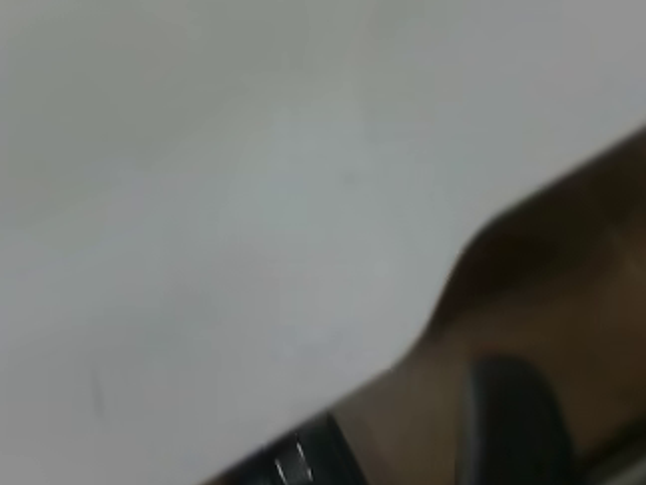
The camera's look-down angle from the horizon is 81°.
